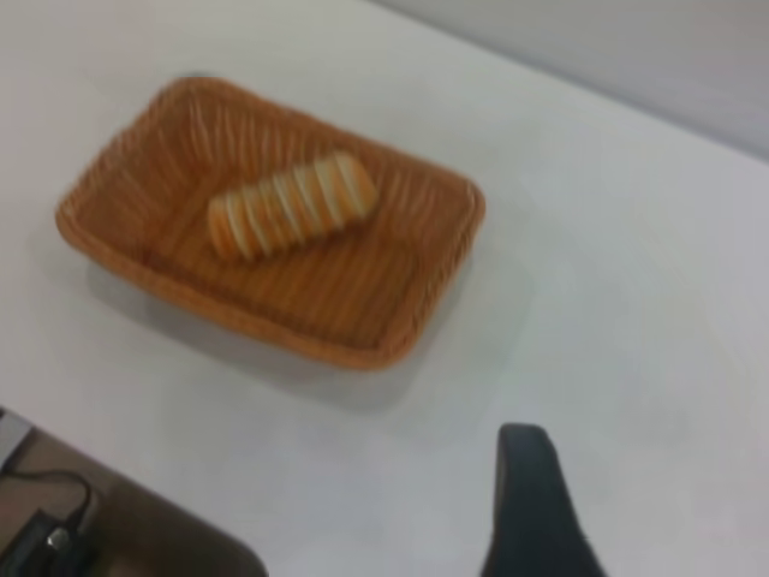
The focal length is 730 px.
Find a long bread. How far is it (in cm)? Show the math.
Pixel: (292, 204)
Edges: (211, 238), (371, 179)
Size in the image = √((371 - 211)² + (238 - 179)²) = 171 px
Real size ≈ 14.1 cm
Depth = focal length × real size / size in the image = 730 × 14.1 / 171 = 60.2 cm
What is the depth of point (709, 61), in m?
0.70
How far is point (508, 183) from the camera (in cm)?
70.8
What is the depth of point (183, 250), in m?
0.64
